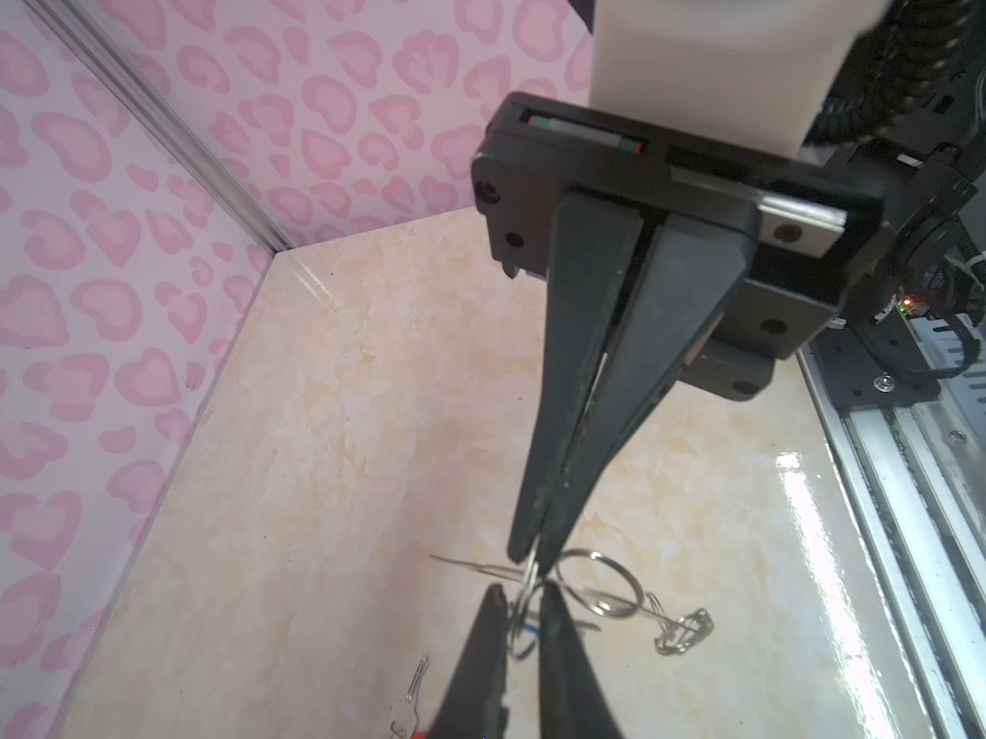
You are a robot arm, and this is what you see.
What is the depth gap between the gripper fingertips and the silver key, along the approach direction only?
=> 11.2cm.
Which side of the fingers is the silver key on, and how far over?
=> Left: 8.7cm.
